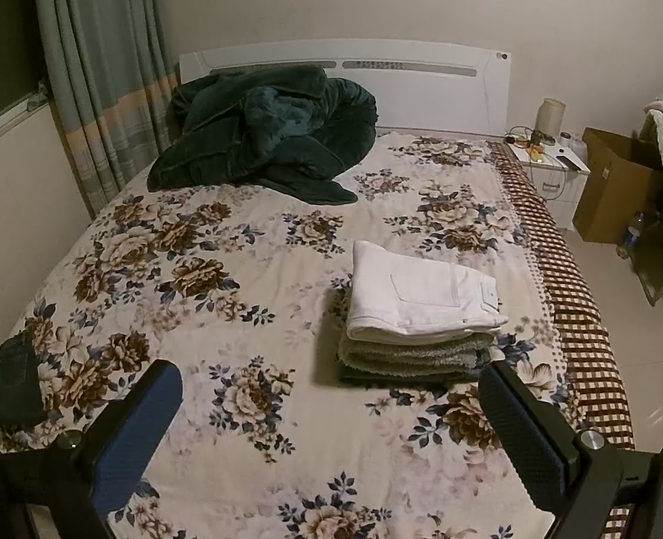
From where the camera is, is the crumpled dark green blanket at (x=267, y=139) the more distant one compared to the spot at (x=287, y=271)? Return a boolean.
true
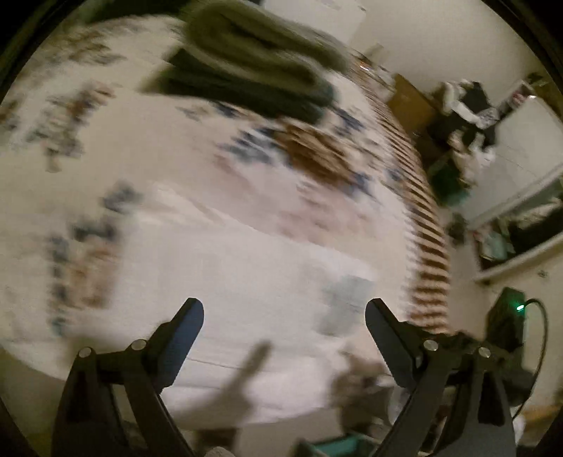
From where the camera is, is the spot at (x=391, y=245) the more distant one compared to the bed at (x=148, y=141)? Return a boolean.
true
